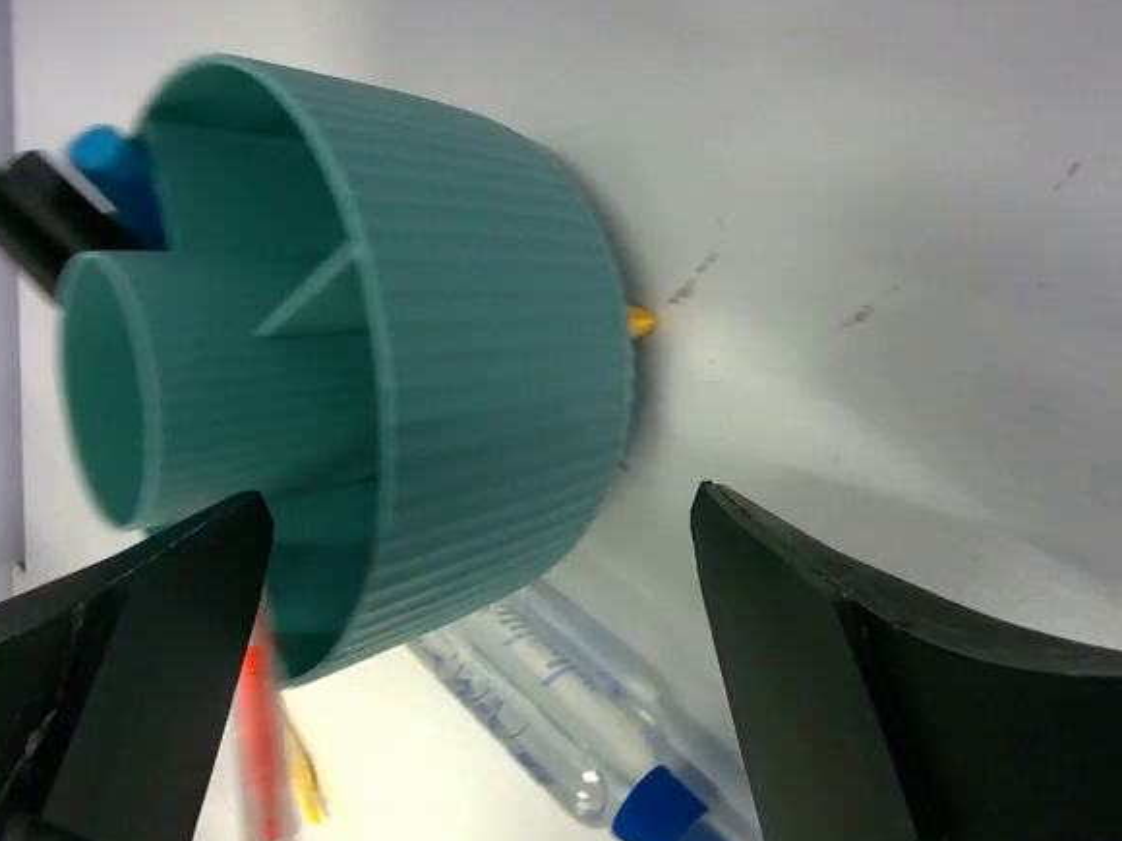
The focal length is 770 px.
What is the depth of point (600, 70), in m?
0.21
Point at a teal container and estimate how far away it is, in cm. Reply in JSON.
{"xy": [418, 232], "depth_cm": 14.6}
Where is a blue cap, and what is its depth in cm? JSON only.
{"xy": [660, 812], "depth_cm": 19.6}
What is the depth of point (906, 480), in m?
0.16
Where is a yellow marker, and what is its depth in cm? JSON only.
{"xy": [643, 319], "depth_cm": 20.2}
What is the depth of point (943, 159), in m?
0.15
